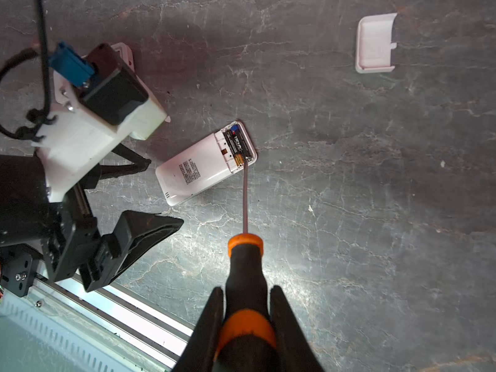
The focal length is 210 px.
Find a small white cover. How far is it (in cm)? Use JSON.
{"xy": [375, 42], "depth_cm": 23.1}
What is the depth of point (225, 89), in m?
0.274
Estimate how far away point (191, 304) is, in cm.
27.8
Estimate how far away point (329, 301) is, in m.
0.240
